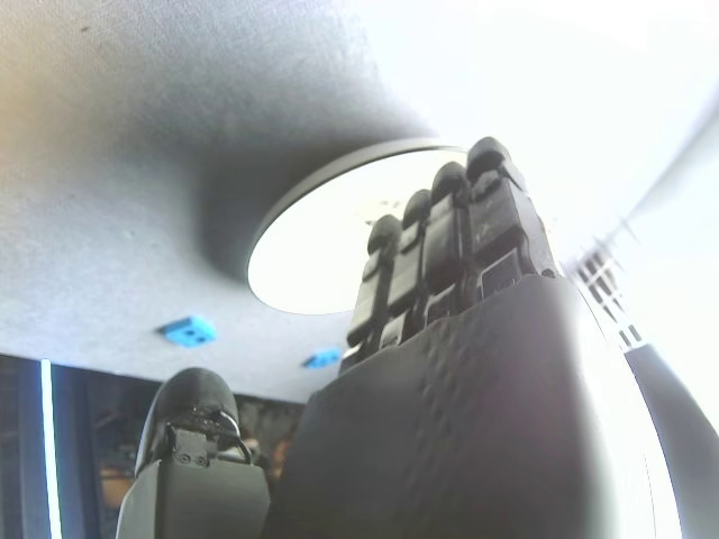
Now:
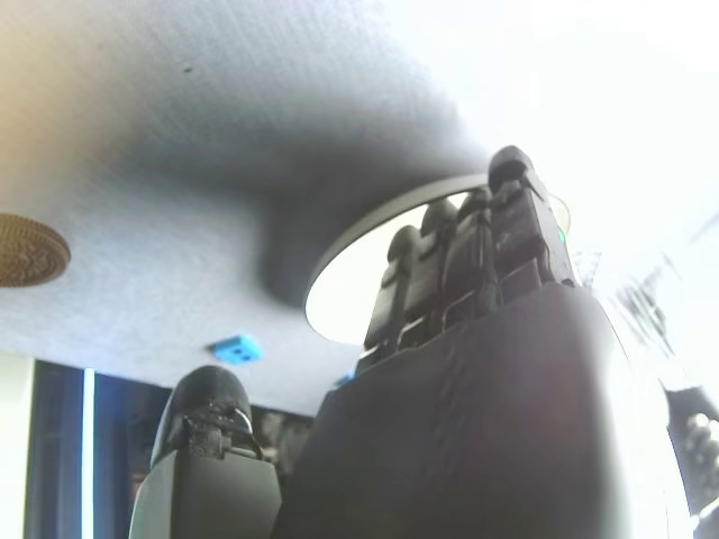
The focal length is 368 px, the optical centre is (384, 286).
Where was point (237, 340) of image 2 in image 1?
[188, 321]
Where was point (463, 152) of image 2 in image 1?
[393, 113]
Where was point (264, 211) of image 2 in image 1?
[192, 180]
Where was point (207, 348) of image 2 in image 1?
[157, 331]
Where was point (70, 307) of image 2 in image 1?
[0, 290]
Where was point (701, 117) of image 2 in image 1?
[628, 75]
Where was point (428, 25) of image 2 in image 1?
out of view
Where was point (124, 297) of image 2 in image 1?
[57, 277]
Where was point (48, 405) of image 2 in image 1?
[3, 405]
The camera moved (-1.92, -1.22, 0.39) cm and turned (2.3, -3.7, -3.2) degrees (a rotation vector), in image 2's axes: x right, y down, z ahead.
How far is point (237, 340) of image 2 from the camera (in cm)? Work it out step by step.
Match in image 1: (188, 321)
Lens distortion: small
Corrected for the turn = (188, 321) rotated by (-2.3, 3.7, 3.2) degrees = (215, 325)
Disparity in x = 215 - 237 = -22 px
Pixels from centre = 215 - 384 = -169 px
Depth = (focal length * move right - pixels from centre * move ahead) / disparity = (368 * (-1.92) - (-169) * 0.39) / (-22) = (-706.56 - (-65.91)) / (-22) = -640.65 / (-22) = 29.1 cm
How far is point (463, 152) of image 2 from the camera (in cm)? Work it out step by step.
Match in image 1: (393, 113)
Lens distortion: small
Corrected for the turn = (393, 113) rotated by (-2.3, 3.7, 3.2) degrees = (426, 131)
Disparity in x = 426 - 463 = -37 px
Pixels from centre = 426 - 384 = 42 px
Depth = (focal length * move right - pixels from centre * move ahead) / disparity = (368 * (-1.92) - 42 * 0.39) / (-37) = (-706.56 - 16.38) / (-37) = -722.94 / (-37) = 19.5 cm
